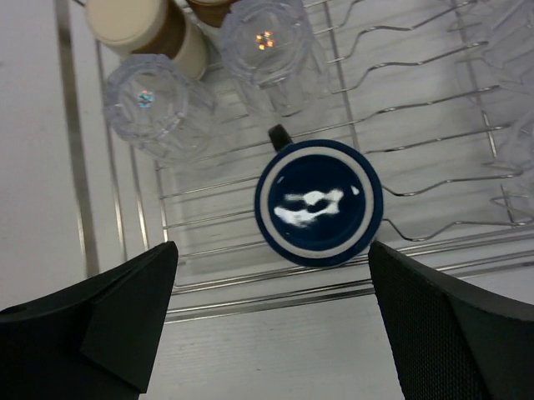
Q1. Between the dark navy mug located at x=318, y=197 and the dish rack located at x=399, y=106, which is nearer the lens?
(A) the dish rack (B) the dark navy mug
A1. B

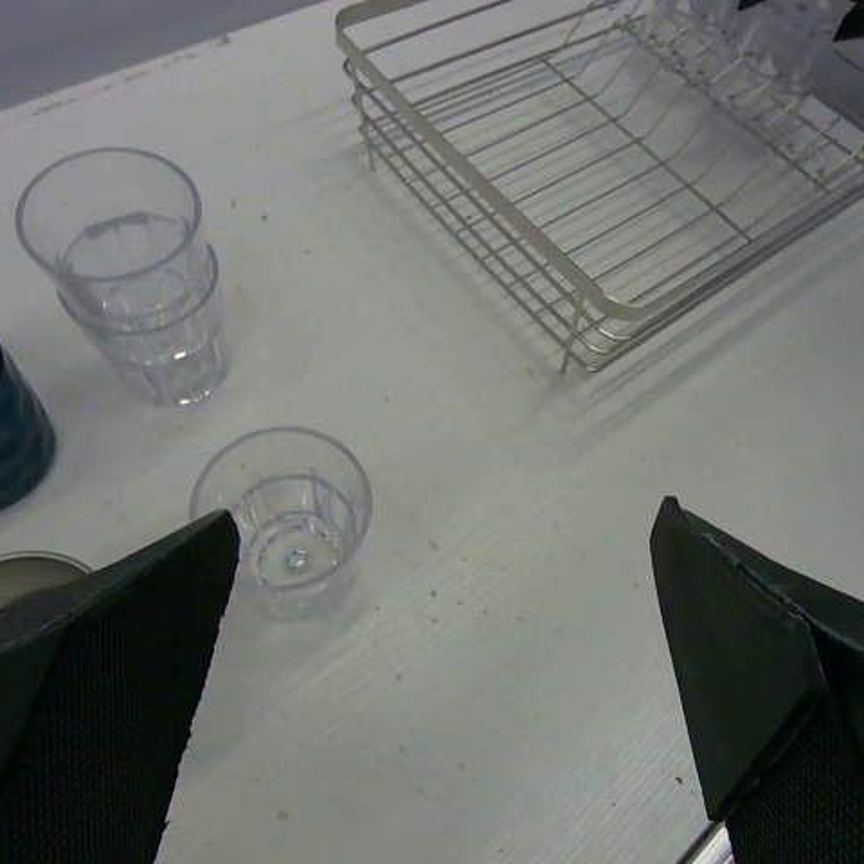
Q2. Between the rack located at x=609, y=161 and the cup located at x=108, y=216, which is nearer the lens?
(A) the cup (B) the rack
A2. A

